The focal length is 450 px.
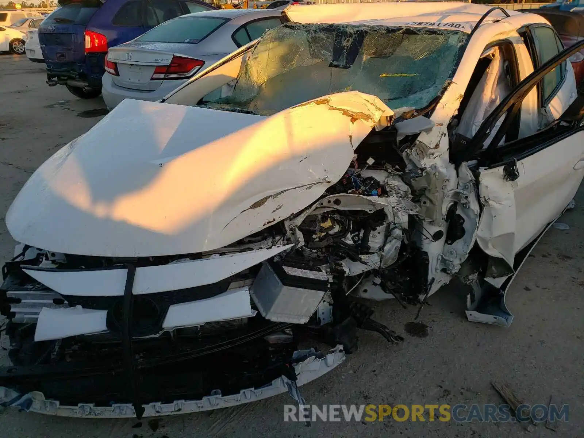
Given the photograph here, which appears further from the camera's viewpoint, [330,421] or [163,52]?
[163,52]

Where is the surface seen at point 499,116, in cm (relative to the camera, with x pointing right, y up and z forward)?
(118, 58, 257)

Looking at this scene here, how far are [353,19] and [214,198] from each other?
7.23 ft

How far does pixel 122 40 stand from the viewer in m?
7.68

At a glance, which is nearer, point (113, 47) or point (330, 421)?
point (330, 421)

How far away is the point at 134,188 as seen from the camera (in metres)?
2.02

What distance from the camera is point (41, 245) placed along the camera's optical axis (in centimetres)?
197

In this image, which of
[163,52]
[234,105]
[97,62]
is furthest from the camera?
[97,62]

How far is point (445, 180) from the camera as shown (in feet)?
8.08

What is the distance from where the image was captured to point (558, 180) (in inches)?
127

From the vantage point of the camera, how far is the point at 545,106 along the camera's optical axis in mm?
3500

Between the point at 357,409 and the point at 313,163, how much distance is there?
1.26 metres

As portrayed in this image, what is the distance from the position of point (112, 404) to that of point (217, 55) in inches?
177

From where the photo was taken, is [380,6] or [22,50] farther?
[22,50]

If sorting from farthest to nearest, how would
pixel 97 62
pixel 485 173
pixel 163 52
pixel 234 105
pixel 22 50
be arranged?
pixel 22 50
pixel 97 62
pixel 163 52
pixel 234 105
pixel 485 173

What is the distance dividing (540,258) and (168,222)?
3132mm

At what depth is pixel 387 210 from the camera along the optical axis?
7.80ft

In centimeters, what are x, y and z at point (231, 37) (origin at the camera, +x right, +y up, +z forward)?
(-77, 230, 573)

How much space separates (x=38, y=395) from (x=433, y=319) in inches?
89.3

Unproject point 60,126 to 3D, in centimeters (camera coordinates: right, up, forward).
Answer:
(-373, 149, 728)

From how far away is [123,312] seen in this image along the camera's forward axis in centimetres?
180

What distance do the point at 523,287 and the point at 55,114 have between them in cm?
799

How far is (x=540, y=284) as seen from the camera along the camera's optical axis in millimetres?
3336
